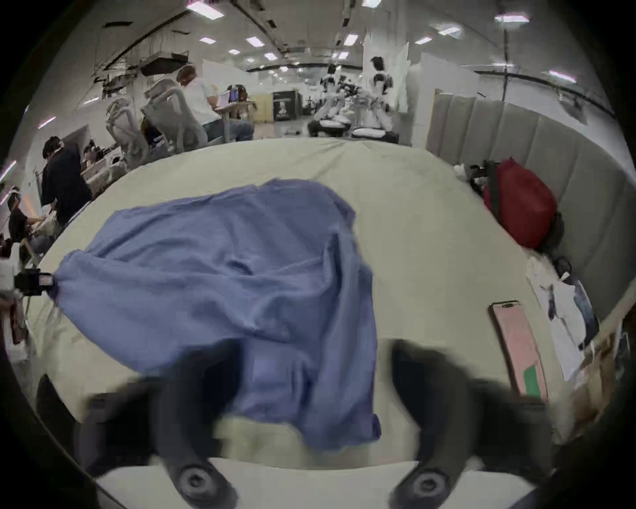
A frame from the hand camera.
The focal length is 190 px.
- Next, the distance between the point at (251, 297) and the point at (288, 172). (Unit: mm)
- 358 mm
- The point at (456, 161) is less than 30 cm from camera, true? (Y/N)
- N
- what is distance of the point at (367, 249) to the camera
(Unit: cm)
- 24.3 cm
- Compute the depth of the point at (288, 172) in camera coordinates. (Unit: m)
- 0.435 m
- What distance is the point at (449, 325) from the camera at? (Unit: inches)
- 6.4 in
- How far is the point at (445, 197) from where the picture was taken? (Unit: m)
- 0.382 m
